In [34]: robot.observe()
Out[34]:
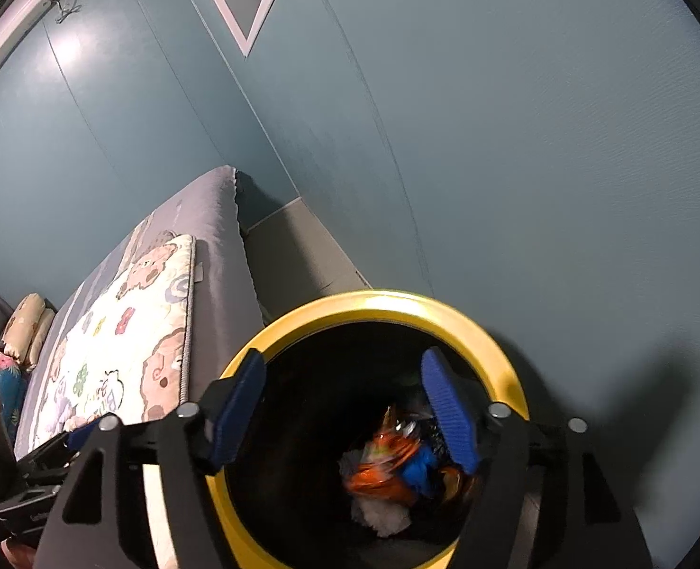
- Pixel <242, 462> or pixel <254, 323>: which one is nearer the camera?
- pixel <242, 462>
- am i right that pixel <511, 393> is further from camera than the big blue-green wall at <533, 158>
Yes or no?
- yes
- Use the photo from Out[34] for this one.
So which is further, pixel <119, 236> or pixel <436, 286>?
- pixel <119, 236>
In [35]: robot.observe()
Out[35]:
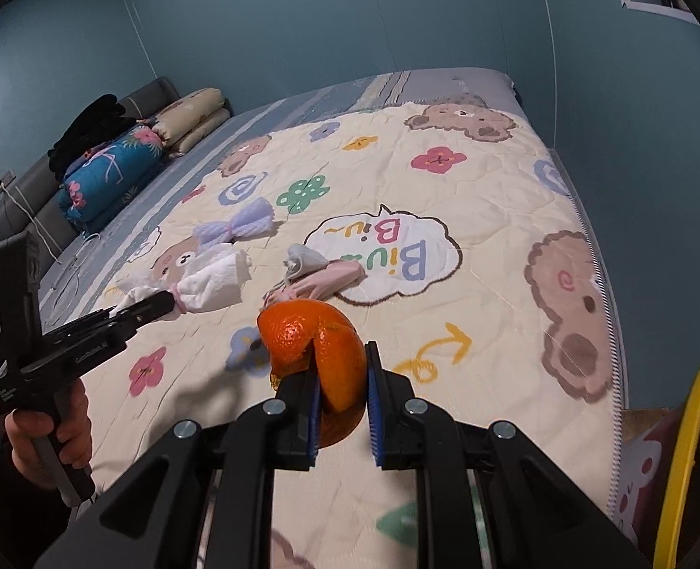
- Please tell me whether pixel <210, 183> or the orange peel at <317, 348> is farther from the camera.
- pixel <210, 183>
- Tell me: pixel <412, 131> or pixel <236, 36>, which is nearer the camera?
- pixel <412, 131>
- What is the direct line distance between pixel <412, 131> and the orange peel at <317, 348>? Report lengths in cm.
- 51.0 centimeters
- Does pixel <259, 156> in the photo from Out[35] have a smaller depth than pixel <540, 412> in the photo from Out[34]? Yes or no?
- no
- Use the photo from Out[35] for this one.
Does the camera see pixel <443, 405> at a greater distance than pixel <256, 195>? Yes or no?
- no
